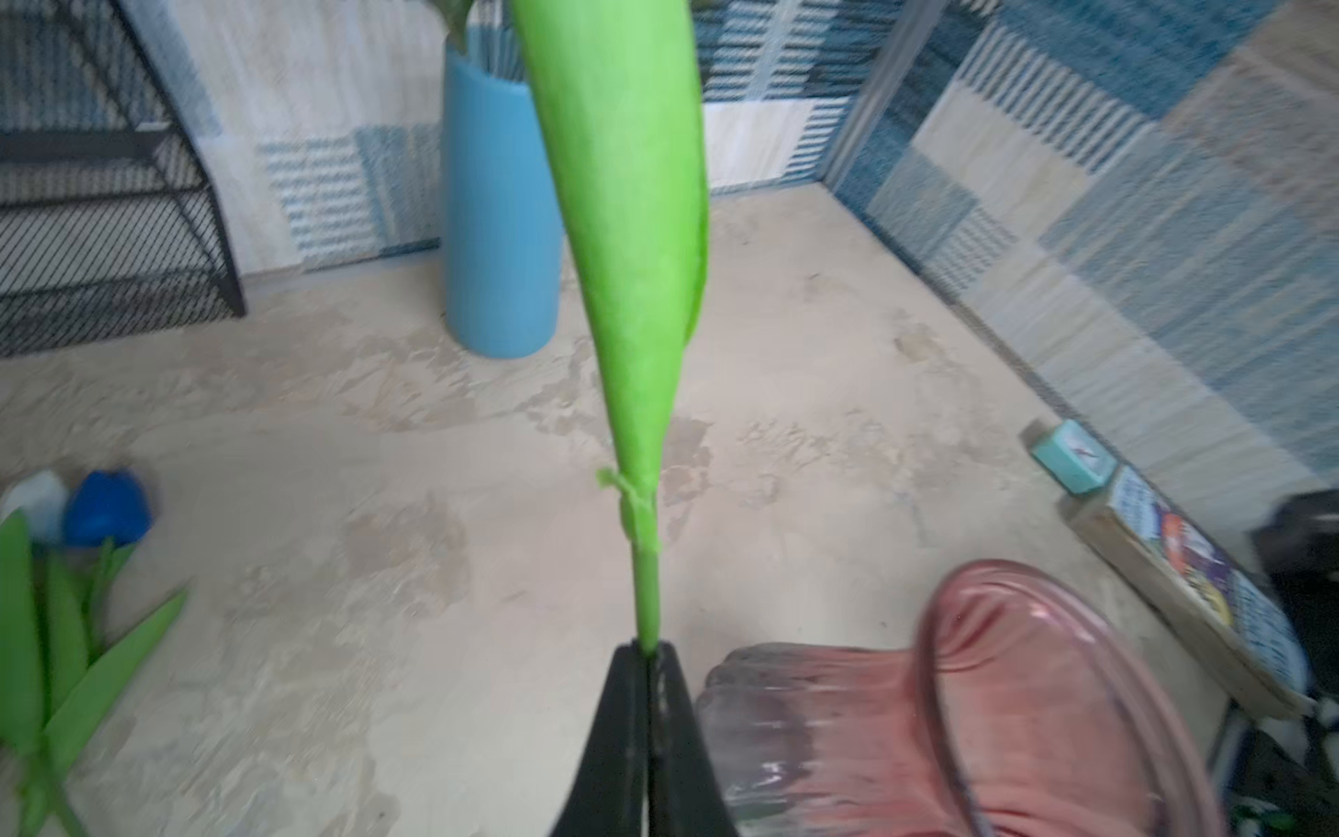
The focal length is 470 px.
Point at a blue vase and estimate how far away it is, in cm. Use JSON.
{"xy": [499, 201], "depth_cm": 30.8}
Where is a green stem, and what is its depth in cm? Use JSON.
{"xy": [644, 556], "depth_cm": 8.0}
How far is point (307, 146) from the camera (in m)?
0.38
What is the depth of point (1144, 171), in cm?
50.7
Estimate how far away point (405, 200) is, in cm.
45.5
